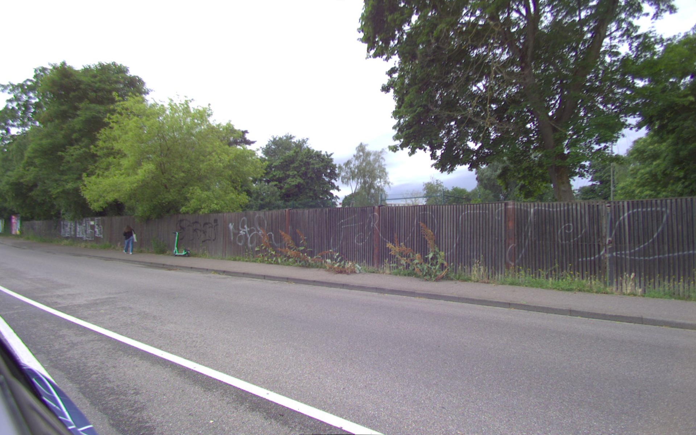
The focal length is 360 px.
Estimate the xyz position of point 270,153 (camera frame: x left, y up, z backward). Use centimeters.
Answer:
(1453, 1220, -7253)

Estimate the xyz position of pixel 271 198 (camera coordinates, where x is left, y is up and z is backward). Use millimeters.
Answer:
(11227, 2790, -57286)

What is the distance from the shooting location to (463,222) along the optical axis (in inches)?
393

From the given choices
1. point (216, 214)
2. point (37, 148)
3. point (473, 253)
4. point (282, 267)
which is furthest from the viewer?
point (37, 148)

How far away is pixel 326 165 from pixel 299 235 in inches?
2150

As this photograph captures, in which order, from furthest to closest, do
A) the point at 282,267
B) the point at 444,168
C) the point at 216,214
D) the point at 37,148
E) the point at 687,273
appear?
the point at 37,148
the point at 444,168
the point at 216,214
the point at 282,267
the point at 687,273

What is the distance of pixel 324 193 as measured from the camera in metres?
68.1

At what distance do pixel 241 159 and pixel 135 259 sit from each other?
25.0ft

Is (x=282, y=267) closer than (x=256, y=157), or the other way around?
(x=282, y=267)

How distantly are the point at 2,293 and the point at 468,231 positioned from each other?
1135 centimetres

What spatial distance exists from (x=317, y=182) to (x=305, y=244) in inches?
2157

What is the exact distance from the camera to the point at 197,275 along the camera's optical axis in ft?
39.7

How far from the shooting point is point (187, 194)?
59.9 ft

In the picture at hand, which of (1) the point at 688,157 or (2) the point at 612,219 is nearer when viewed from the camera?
(2) the point at 612,219

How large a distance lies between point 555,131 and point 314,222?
11.9 meters

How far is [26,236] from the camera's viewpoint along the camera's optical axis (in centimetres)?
4134

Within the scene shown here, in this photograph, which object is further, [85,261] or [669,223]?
[85,261]

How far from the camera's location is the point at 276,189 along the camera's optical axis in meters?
71.3

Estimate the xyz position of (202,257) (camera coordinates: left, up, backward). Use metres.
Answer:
(6.56, -1.86, -16.90)

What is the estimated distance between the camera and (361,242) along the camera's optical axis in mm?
11918

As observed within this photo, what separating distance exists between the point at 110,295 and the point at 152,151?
1026cm

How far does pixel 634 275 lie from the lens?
25.5 feet

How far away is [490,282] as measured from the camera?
30.1 feet
